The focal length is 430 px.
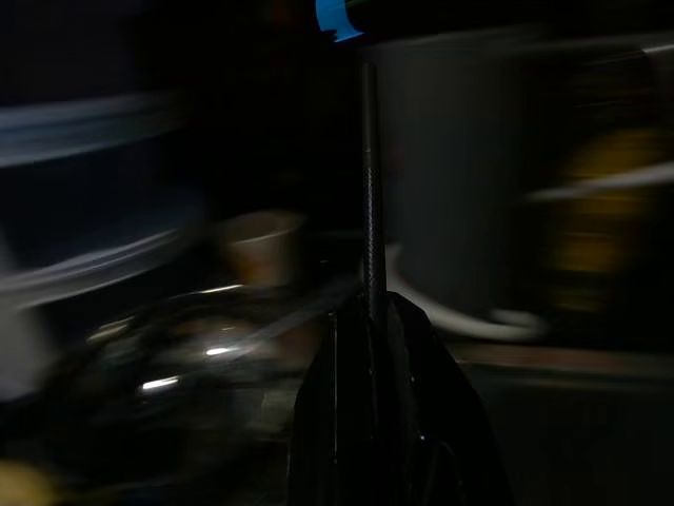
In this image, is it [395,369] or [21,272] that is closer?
[395,369]

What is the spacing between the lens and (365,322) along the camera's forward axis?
0.089 metres

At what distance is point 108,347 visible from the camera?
0.990 feet

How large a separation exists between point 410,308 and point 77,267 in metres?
0.354

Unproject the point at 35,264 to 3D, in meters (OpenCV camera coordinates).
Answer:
(-0.241, 0.013, 0.338)

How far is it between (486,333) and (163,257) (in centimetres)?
30.7

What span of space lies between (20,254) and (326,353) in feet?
1.159

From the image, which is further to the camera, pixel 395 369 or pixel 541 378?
pixel 541 378

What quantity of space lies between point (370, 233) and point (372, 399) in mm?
47

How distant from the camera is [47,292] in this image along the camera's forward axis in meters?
0.346

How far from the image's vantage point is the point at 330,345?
0.081 metres

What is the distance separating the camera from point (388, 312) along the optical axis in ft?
0.301

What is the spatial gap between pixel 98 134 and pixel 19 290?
14.1 cm

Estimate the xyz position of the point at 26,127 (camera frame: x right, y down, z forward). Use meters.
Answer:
(-0.221, -0.086, 0.302)

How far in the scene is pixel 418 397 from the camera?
0.222ft

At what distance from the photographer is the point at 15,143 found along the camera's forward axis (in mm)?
304

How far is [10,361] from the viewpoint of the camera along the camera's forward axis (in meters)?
0.334

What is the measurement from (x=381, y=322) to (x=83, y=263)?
1.143 feet

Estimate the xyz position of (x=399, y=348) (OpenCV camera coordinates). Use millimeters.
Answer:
(12, 19, 79)

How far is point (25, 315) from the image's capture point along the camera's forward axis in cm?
34.0
